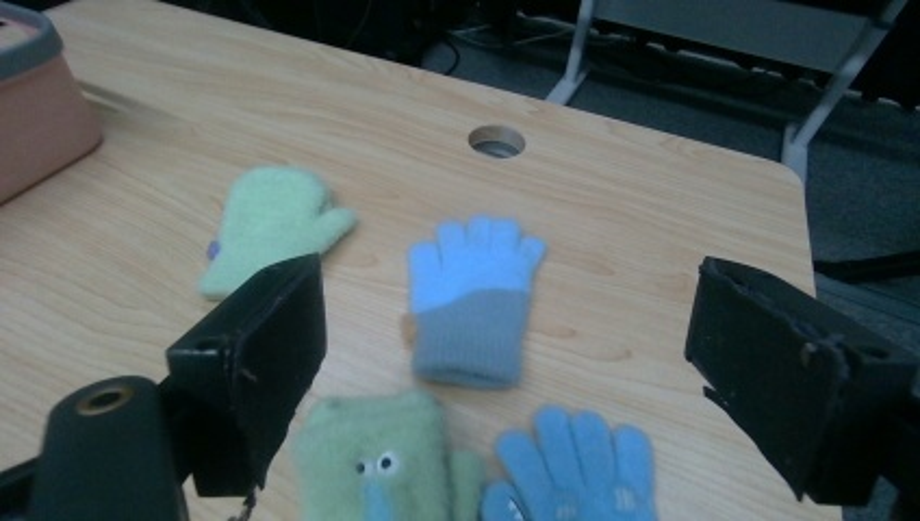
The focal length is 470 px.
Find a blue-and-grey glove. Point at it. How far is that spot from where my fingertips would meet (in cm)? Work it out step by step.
Where the fingertips would meet: at (496, 287), depth ≈ 11.2 cm
Blue-and-grey glove: at (471, 294), depth ≈ 28.2 cm
Forward = object depth - fingertip depth = 28.2 - 11.2 = 17.0 cm
Right of the fingertips ≈ -0.1 cm
Down from the fingertips ≈ 1.4 cm
Straight-line distance = √(forward² + right² + down²) = √(17.0² + (-0.1)² + 1.4²) = 17.1 cm
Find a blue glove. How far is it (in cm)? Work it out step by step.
Location: (576, 465)
Edges: (502, 463), (654, 463)
Apparent size = 654 - 502 = 152 px
Real size ≈ 7.4 cm
Depth = focal length × real size / apparent size = 470 × 7.4 / 152 = 22.9 cm
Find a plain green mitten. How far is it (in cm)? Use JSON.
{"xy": [270, 222], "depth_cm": 30.3}
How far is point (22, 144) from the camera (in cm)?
32.3
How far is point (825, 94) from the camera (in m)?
1.341
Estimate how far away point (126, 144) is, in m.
0.380
